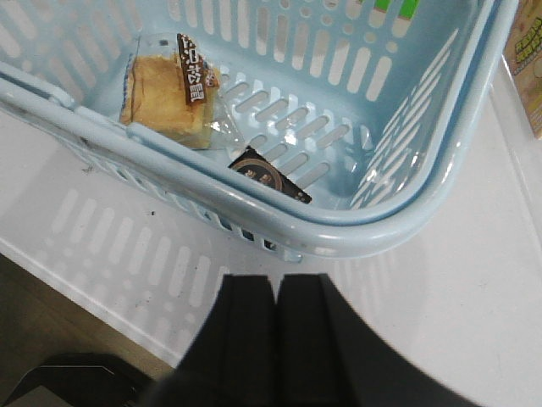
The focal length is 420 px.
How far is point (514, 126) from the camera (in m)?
0.42
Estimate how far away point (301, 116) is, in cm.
41.1
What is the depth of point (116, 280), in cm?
34.5
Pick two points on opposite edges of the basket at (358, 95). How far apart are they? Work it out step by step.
True size: about 20.2 cm
Edges: (45, 130), (472, 130)
Size in pixels = 472 - 45 = 427 px
